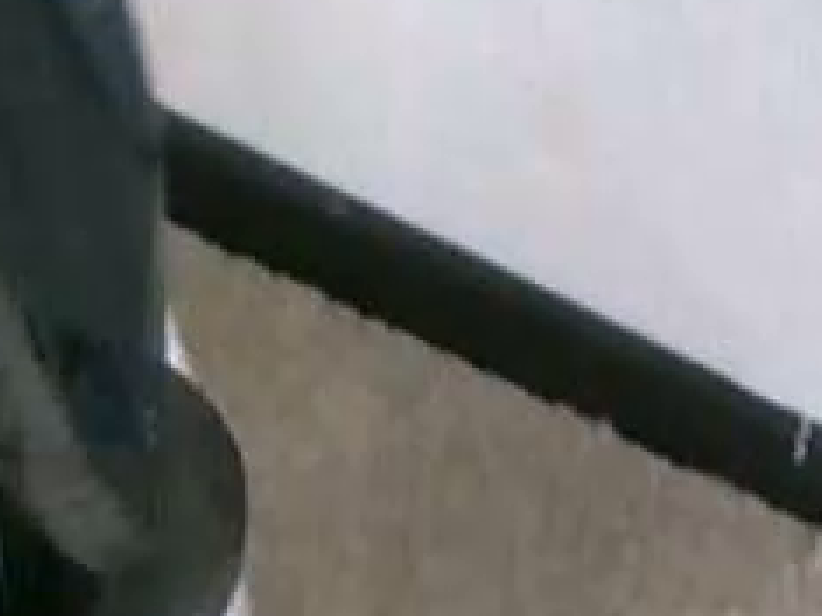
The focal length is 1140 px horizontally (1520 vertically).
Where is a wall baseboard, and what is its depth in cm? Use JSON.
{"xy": [243, 201], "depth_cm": 52.4}
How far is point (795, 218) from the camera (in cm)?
46.2
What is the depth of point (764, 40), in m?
0.409
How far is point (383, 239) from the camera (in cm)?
52.5
